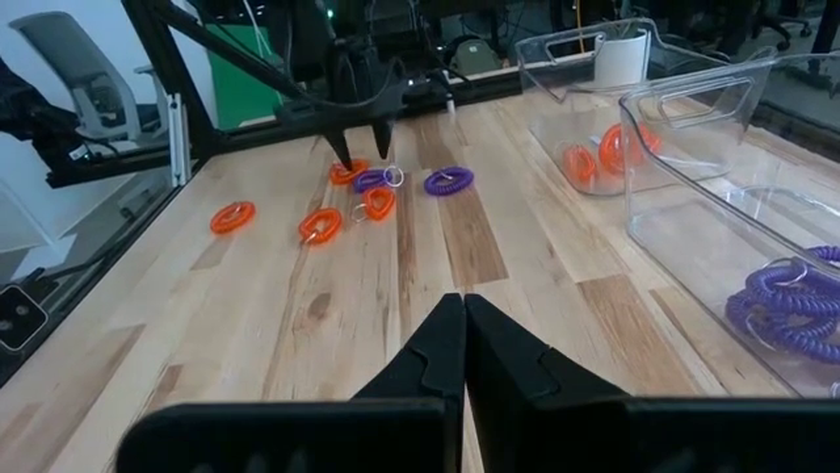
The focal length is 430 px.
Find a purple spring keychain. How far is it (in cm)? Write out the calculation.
Pixel: (450, 179)
Edge pixels: (424, 181), (471, 181)
Size in pixels = 471 - 424 = 47 px
Actual size ≈ 5.6 cm
Distance = focal length · actual size / size in pixels = 430 · 5.6 / 47 = 51.2 cm
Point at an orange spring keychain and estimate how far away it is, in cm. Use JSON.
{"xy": [343, 176], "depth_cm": 56.4}
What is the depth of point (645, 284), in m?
0.305
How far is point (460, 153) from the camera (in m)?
0.567
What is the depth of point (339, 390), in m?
0.276
